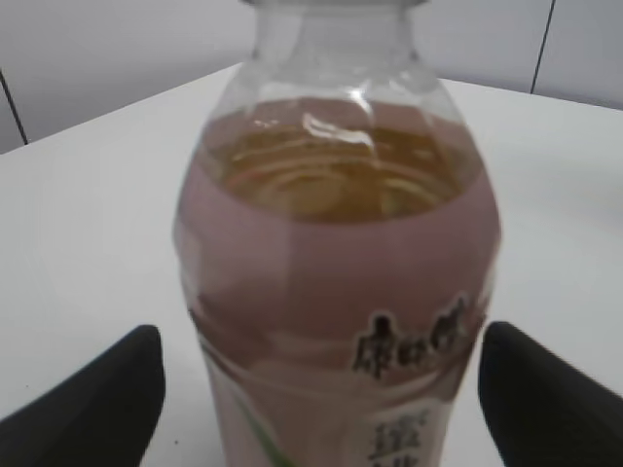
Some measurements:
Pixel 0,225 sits 0.316 m from the camera.
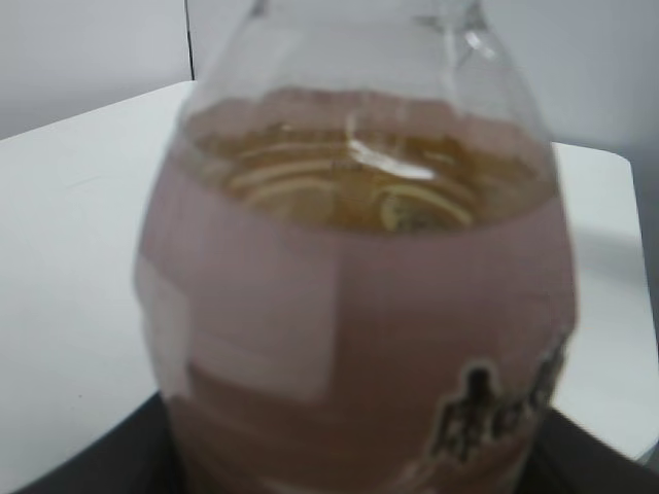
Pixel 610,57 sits 0.399 m from the camera.
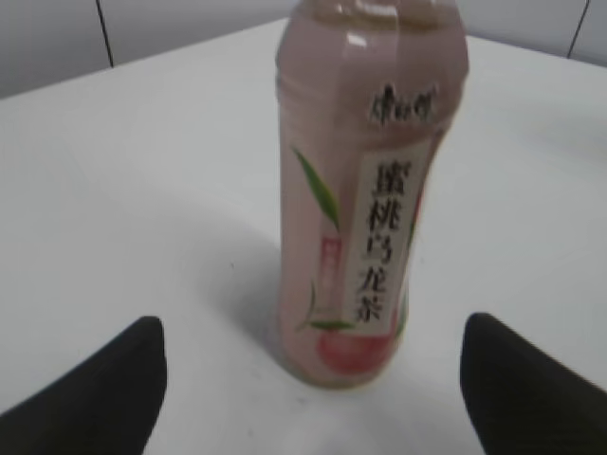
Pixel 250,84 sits 0.484 m from the camera.
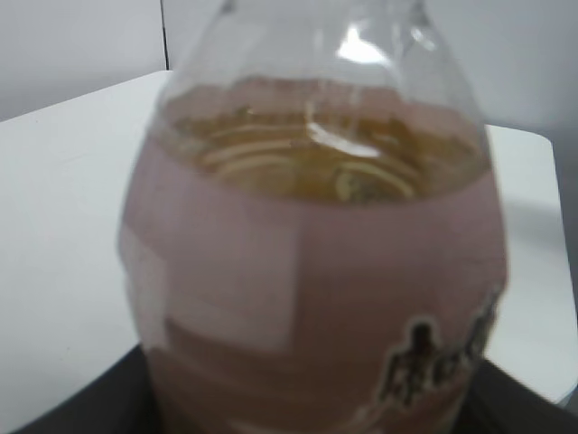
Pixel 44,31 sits 0.468 m from the camera.
